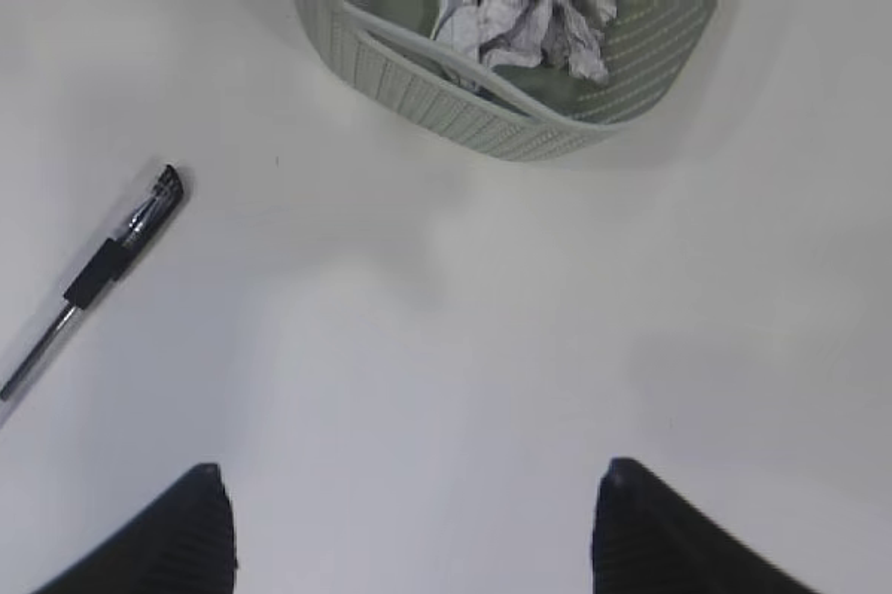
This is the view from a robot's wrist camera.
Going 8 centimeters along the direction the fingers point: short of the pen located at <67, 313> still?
Yes
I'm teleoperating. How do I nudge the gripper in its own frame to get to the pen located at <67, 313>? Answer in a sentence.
The hand-frame displacement from the fingertips to the pen located at <67, 313> is 13.5 centimeters left, 4.4 centimeters down and 17.6 centimeters forward.
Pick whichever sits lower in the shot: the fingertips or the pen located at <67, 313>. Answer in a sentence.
In the shot, the fingertips appear lower than the pen located at <67, 313>.
